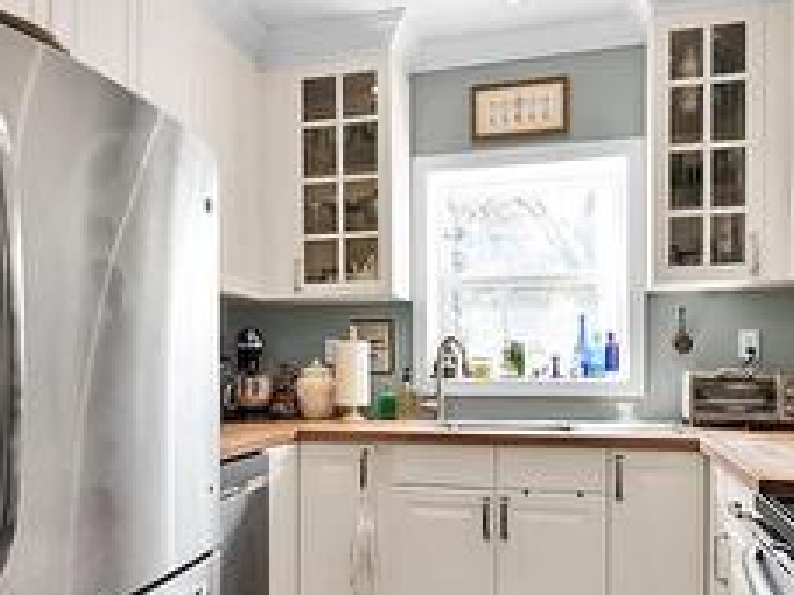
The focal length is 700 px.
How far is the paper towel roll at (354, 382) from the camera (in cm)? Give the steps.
Endpoints: (352, 337), (352, 418)
Real size ≈ 33.8 cm
Size in the image = 418 - 337 = 81 px
Depth = focal length × real size / size in the image = 700 × 33.8 / 81 = 292.1 cm
